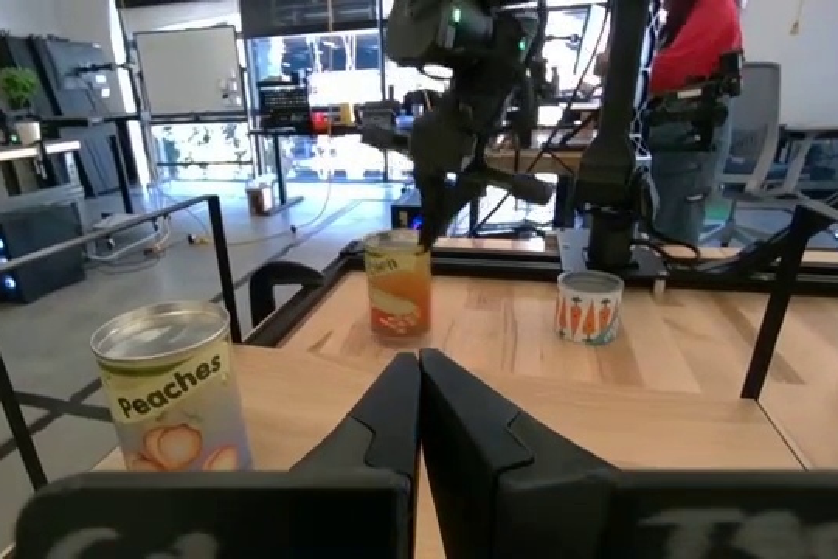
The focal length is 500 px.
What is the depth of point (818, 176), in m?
3.027
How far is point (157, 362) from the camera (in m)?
0.233
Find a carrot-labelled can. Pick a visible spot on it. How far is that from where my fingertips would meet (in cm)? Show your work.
Where the fingertips would meet: pixel (414, 372), depth ≈ 11.0 cm
Carrot-labelled can: pixel (588, 305), depth ≈ 49.7 cm
Forward = object depth − fingertip depth = 49.7 − 11.0 = 38.7 cm
Right of the fingertips ≈ 20.9 cm
Down from the fingertips ≈ 0.1 cm
Straight-line distance = √(forward² + right² + down²) = √(38.7² + 20.9² + 0.1²) = 44.0 cm
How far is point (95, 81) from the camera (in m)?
4.212
